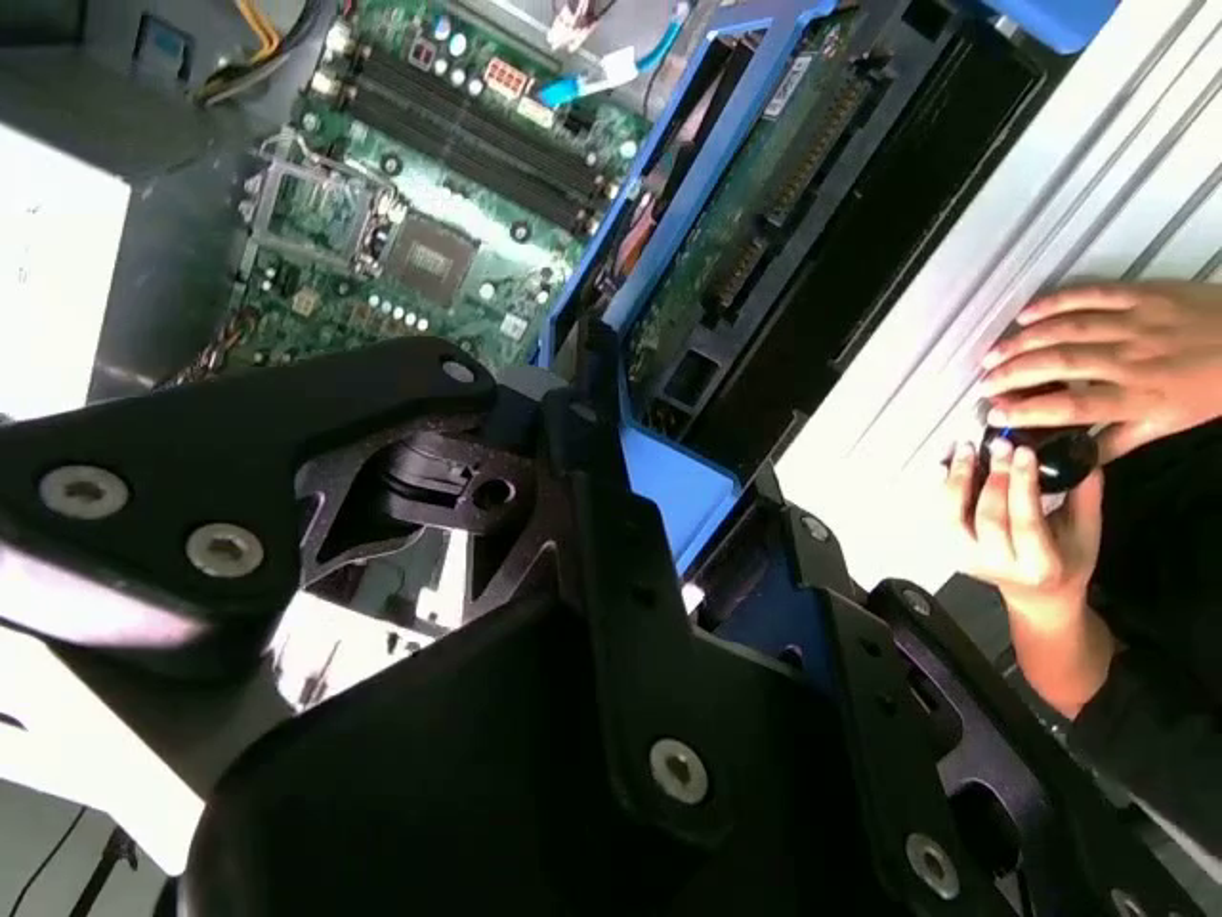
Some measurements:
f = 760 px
viewer distance to the processor chip at (430, 258) (inches):
17
